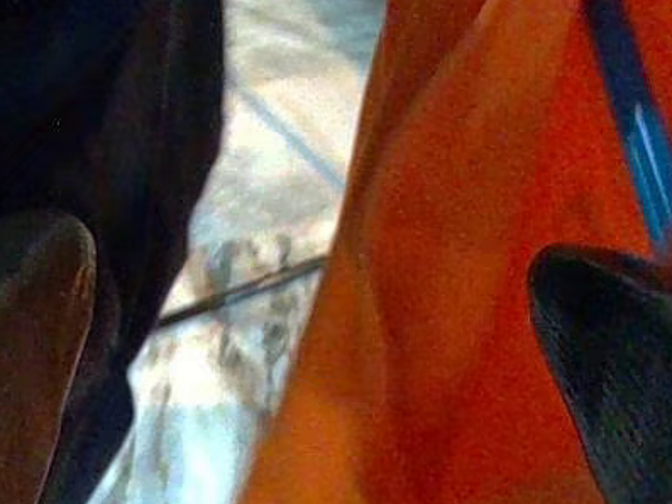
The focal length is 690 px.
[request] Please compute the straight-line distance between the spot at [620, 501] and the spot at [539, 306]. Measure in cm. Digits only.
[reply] 2.9
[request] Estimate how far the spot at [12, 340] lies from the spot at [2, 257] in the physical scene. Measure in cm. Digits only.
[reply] 1.2
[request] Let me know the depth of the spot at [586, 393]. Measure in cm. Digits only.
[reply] 9.3
